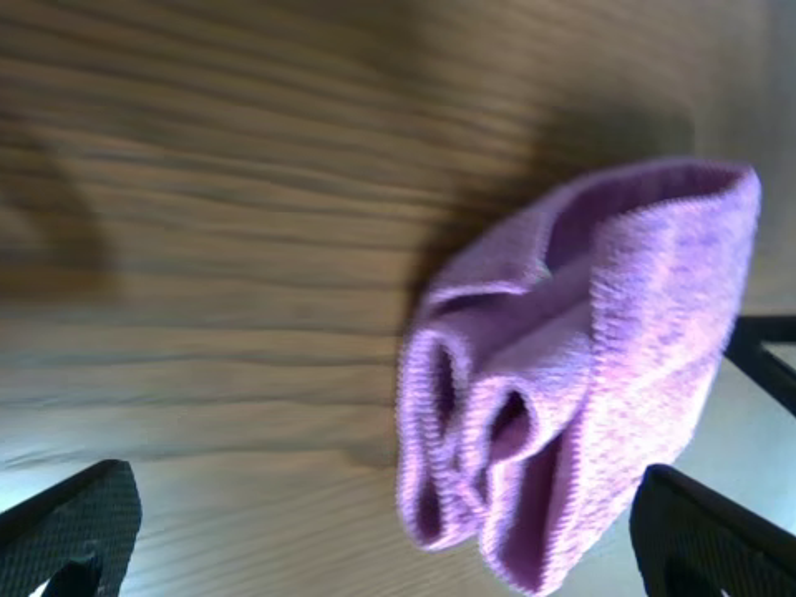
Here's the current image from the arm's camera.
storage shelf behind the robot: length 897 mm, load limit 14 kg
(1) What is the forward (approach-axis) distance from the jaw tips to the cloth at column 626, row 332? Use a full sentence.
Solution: The gripper's remaining advance to be level with the cloth at column 626, row 332 is 0.060 m.
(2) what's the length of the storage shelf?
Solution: 897 mm
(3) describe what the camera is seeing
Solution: A crumpled purple cloth lies on a brown wood-grain surface, with dark gripper fingers at the bottom corners.
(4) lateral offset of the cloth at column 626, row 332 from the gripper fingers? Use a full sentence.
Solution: Measured sideways from the fingers, the position of the cloth at column 626, row 332 is 0.069 m to the right.
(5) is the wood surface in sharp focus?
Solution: No, it's fairly blurry.
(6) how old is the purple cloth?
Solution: Can't tell the cloth's age from a photo.
